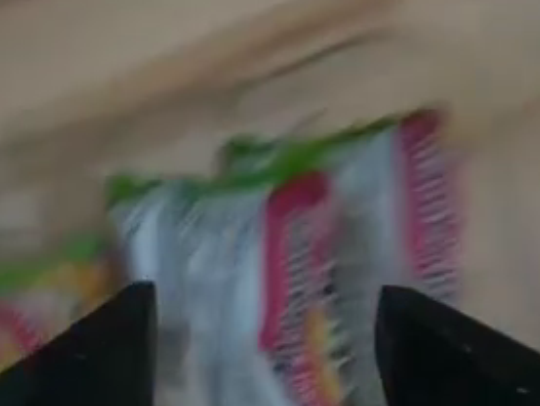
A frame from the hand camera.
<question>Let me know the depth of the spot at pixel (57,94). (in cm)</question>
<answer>roughly 27.0 centimeters</answer>
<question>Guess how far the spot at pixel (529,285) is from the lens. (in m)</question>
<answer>roughly 0.338 meters</answer>
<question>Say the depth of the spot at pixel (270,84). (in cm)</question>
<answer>roughly 29.7 centimeters</answer>
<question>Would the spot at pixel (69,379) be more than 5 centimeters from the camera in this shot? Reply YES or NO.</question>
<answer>YES</answer>
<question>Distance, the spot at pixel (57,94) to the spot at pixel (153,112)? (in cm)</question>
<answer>roughly 4.3 centimeters</answer>
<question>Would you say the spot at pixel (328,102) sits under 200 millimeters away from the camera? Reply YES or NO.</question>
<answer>NO</answer>
